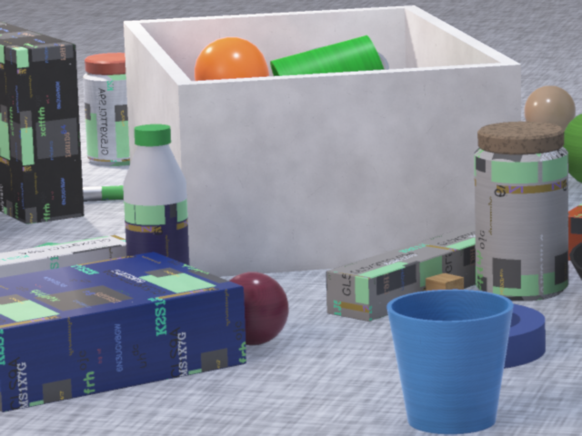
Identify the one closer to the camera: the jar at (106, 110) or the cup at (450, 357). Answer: the cup
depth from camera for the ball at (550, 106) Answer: around 2.62 meters
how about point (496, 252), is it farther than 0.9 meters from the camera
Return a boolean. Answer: true
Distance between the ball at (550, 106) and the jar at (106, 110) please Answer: around 0.48 meters
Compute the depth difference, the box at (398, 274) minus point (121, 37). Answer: around -1.53 meters
